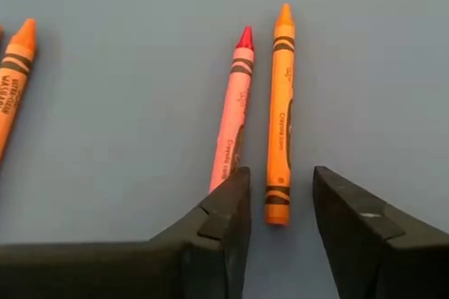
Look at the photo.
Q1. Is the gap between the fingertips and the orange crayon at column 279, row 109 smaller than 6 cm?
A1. yes

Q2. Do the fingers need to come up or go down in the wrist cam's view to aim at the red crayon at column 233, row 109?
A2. up

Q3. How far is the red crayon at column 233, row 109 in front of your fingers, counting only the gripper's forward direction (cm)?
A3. 0.7 cm

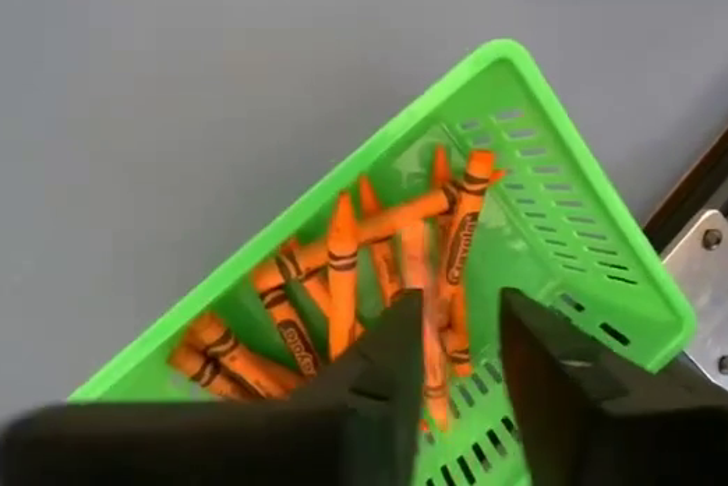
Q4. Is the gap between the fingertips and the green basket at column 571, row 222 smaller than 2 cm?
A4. no

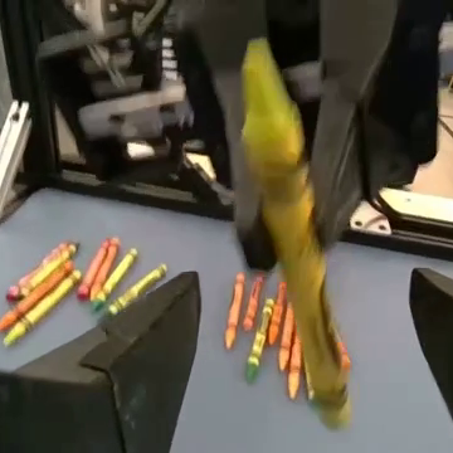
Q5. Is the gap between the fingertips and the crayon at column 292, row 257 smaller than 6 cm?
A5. yes

